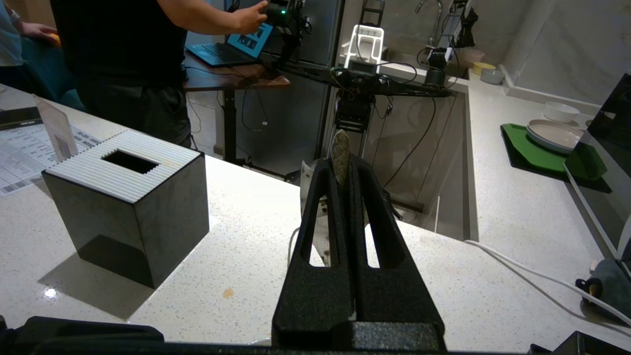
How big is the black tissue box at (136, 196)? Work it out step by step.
Physical span: about 20.7 cm
Edges: (109, 138), (173, 271)
Span in pixels = sqrt((173 - 109)^2 + (271 - 138)^2) = 148 px
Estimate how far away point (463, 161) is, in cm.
105.4
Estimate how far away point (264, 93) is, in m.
1.70
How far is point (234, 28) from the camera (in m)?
0.97
